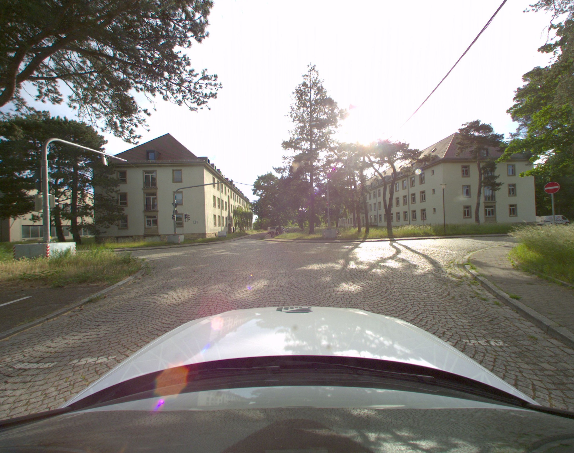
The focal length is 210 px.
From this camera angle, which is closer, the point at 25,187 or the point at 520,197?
the point at 25,187

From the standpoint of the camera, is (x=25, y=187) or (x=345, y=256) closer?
(x=345, y=256)

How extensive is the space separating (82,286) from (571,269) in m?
12.2

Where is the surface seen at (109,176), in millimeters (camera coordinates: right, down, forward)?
(-28013, -7375, 33139)

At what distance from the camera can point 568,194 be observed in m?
52.8

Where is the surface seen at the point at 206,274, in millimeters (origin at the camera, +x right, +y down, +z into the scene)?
(-2898, 1668, 7348)

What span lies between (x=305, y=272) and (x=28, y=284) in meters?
7.95

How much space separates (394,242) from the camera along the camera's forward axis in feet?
57.7

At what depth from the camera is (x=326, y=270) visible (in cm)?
740

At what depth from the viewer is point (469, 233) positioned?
22.7 meters

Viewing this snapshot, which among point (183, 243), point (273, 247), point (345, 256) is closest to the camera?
point (345, 256)

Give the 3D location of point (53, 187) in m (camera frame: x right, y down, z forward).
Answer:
(-26.98, -4.26, 24.44)

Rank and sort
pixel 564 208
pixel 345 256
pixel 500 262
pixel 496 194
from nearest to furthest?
pixel 500 262 < pixel 345 256 < pixel 496 194 < pixel 564 208

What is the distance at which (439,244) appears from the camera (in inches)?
578

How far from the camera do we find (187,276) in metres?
7.14

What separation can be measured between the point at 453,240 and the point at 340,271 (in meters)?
15.4

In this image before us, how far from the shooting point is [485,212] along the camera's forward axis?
121 feet

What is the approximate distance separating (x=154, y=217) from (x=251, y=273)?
36859mm

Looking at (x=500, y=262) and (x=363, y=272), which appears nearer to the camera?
(x=363, y=272)

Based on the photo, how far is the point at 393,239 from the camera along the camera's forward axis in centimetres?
2061

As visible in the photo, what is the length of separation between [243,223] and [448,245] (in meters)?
45.0

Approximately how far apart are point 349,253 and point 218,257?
23.8 ft

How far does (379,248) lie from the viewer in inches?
548
